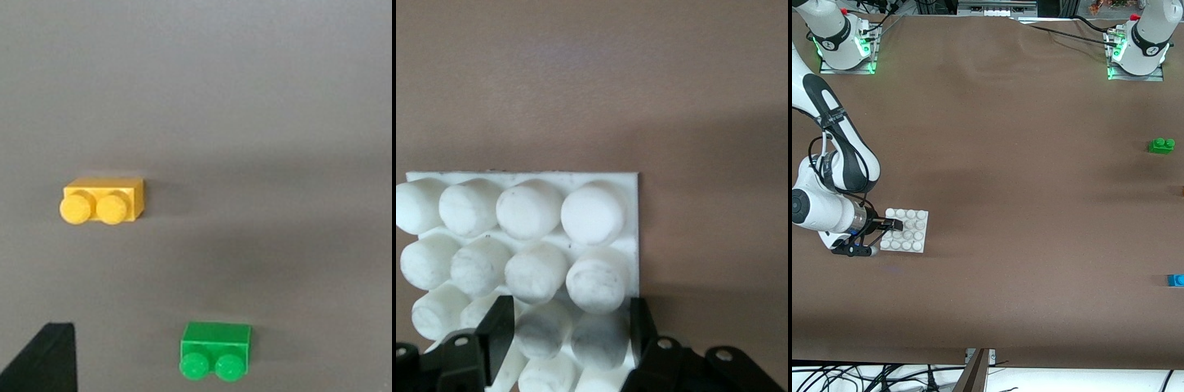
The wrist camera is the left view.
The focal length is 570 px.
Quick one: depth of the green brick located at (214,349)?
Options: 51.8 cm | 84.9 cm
51.8 cm

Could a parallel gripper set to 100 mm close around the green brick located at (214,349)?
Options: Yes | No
Yes

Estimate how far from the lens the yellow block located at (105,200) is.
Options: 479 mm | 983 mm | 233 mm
479 mm

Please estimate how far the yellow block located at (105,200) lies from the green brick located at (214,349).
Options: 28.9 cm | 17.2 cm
17.2 cm

